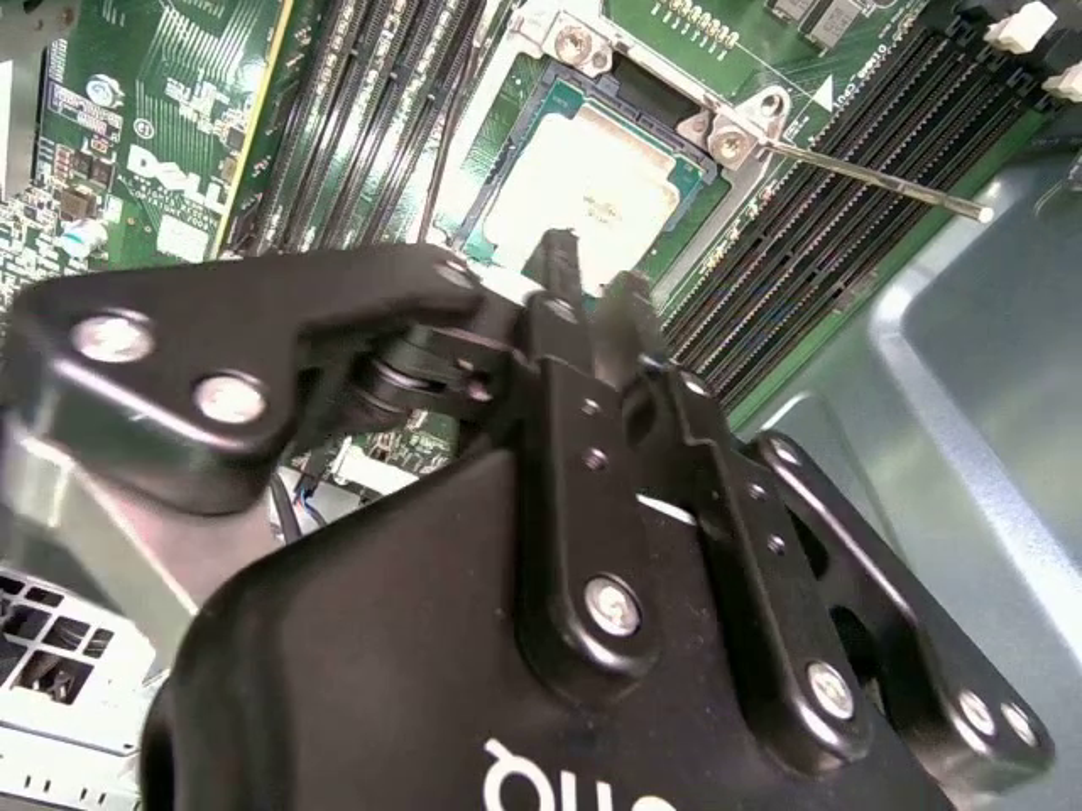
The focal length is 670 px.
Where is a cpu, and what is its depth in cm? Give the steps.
Pixel: (592, 185)
Endpoints: (516, 163), (647, 250)
Size in pixels = √((647 − 516)² + (250 − 163)²) = 157 px
Physical size ≈ 4.3 cm
Distance from the camera = focal length × physical size ÷ size in pixels = 670 × 4.3 ÷ 157 = 18.4 cm
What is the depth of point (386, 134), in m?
0.174
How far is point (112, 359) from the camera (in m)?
0.065
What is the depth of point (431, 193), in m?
0.184
